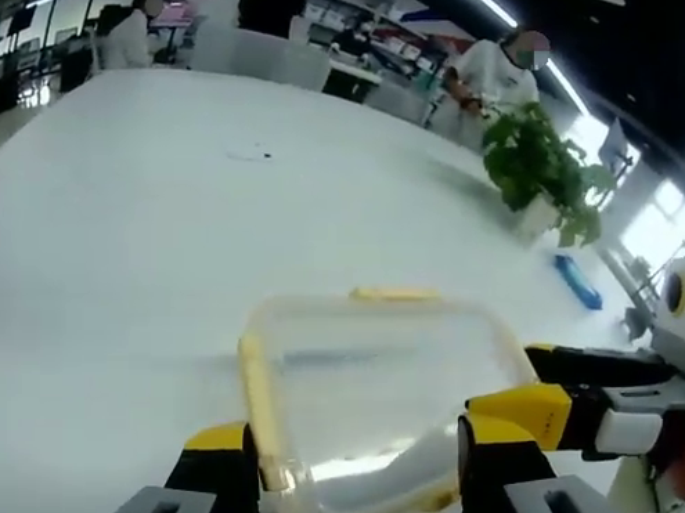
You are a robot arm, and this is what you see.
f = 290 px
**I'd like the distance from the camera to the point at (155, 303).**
174mm

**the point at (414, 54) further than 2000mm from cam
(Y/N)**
Y

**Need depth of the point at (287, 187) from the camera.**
343mm

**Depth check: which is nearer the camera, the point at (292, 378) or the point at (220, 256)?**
The point at (292, 378)

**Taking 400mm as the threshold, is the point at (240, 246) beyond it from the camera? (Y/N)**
N

